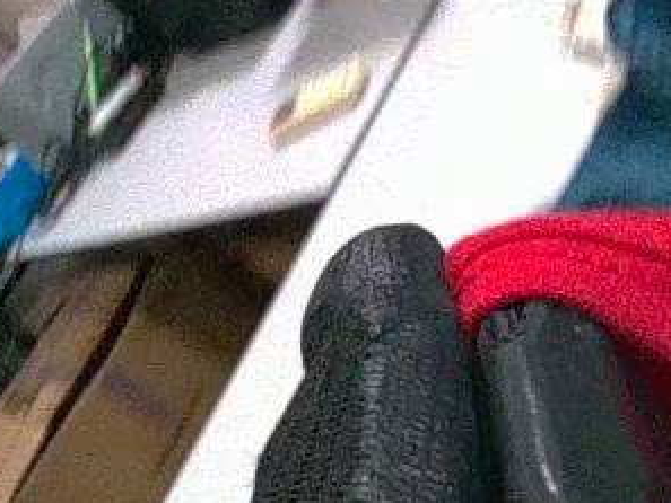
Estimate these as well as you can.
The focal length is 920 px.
Q1. Please tell me the depth of the point at [378, 438] as seen from the camera. Measure in mm.
A1. 62

Q2. Camera-to-point at [640, 186] range? Measure in mm.
A2. 423

Q3. Say which is more distant from the camera: the point at [441, 343] or the point at [543, 195].
A3. point at [543, 195]

